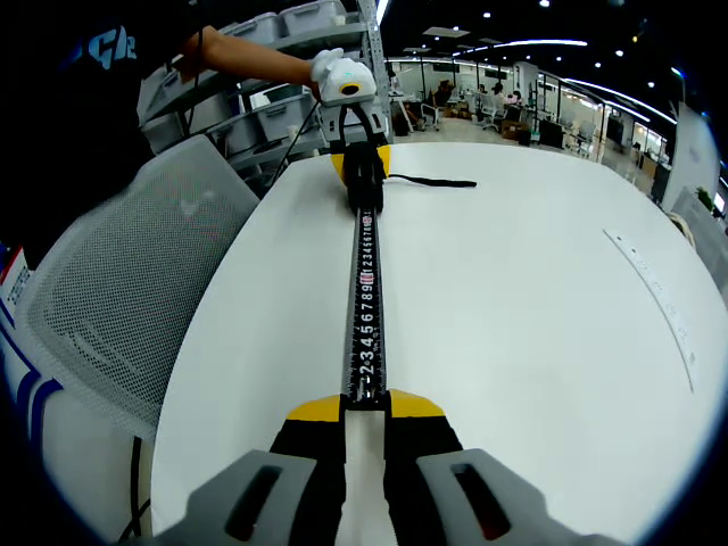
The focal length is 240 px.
[request] Estimate the camera's range to the case near column 362, row 183. Measure in centimeters. Reply in plain English.
[reply] The case near column 362, row 183 appears at a camera distance of 26.8 centimetres.
[request] Range to the point at column 463, row 125 (centimeters)? Reply in plain English.
[reply] The range from the camera to the point at column 463, row 125 is 405.3 centimetres.
[request] Along the optical axis, what's the offset from the blade near column 365, row 307 to the point at column 556, row 220 (centimeters)? Reply in plain English.
[reply] The distance from the camera to the point at column 556, row 220 exceeds that to the blade near column 365, row 307 by 7.5 centimetres.
[request] Estimate the distance from the camera to the point at column 353, row 213. Measure in centimeters. Reply in plain English.
[reply] The camera depth at the point at column 353, row 213 is 31.2 centimetres.
[request] Of the point at column 181, row 372 and the point at column 214, row 184, which one is farther from the camera? Reply in plain English.
[reply] Given the point at column 214, row 184 and the point at column 181, row 372, the farther one from the lens is the point at column 214, row 184.
[request] The point at column 428, row 299 is how far from the camera (centimeters)? Reply in plain English.
[reply] The camera depth at the point at column 428, row 299 is 19.4 centimetres.
[request] Guess how far the point at column 437, row 356 is from the lens. Measure in centimeters. Reply in plain English.
[reply] The range from the camera to the point at column 437, row 356 is 15.7 centimetres.
